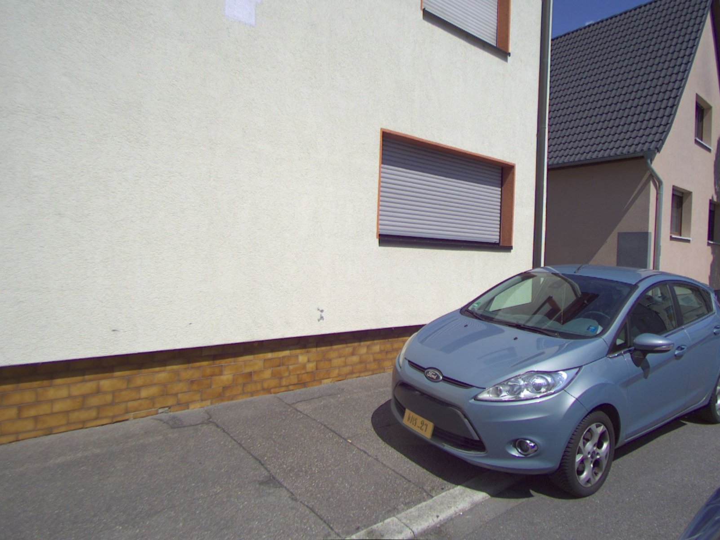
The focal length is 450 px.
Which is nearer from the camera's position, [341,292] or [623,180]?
[341,292]

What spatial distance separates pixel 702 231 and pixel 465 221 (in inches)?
430

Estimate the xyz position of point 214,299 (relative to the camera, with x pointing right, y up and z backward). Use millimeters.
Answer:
(-1329, -257, -4130)

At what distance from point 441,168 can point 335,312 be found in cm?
253

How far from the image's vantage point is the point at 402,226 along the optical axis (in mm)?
5705

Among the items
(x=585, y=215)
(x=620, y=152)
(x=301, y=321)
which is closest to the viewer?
(x=301, y=321)

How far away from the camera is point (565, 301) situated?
16.4 ft

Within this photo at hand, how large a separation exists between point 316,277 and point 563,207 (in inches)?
387

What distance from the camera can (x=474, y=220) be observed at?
21.4 ft

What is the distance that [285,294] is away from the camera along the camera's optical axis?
179 inches

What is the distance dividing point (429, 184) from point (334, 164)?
167cm

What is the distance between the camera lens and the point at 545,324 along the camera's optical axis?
4.79 m

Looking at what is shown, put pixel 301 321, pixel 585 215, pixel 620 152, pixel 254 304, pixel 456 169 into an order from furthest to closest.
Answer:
pixel 585 215, pixel 620 152, pixel 456 169, pixel 301 321, pixel 254 304

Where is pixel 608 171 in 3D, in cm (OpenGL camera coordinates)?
(641, 245, -1130)

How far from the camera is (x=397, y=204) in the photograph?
5.62 metres

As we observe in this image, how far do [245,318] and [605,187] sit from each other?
34.6 ft

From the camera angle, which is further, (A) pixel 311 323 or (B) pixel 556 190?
(B) pixel 556 190

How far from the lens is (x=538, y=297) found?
16.0 feet

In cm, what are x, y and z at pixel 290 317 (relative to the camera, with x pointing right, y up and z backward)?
(-72, -47, -458)

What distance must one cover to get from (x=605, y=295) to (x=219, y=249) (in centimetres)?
436

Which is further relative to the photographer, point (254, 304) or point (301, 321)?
point (301, 321)

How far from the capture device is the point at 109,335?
11.9ft

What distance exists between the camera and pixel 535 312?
4760 mm
